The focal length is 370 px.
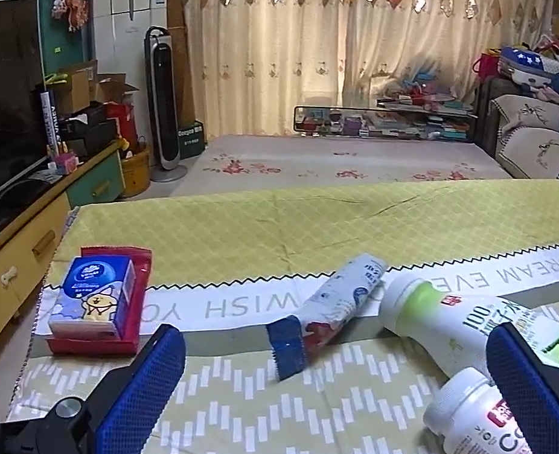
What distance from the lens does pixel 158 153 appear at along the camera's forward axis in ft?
7.574

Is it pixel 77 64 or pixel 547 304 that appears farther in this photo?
pixel 77 64

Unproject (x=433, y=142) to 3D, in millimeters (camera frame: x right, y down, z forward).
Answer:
(1004, -567, 2240)

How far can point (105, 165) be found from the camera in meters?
1.813

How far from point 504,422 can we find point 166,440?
0.178 m

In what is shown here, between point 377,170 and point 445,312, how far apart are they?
1.726 metres

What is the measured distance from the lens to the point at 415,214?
346mm

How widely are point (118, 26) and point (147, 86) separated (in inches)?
19.09

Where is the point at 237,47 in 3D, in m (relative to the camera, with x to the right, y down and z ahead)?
(-0.343, -1.314, 2.501)

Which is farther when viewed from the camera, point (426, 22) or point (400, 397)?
point (426, 22)

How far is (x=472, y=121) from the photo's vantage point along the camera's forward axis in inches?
87.90

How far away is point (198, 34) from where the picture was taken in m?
2.454

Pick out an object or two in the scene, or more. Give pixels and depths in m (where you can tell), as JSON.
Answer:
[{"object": "blue tissue pack", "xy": [99, 289], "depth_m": 0.250}, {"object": "crumpled tube wrapper", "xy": [329, 313], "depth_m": 0.232}, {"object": "white pill bottle", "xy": [492, 446], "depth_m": 0.126}, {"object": "white-and-green drink bottle", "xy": [486, 331]}]

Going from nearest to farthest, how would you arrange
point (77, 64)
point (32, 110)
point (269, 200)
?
point (269, 200) → point (32, 110) → point (77, 64)

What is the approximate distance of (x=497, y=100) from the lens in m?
1.852

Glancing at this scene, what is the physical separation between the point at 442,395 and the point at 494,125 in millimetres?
2291

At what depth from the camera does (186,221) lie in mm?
350

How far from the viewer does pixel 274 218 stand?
0.349 m
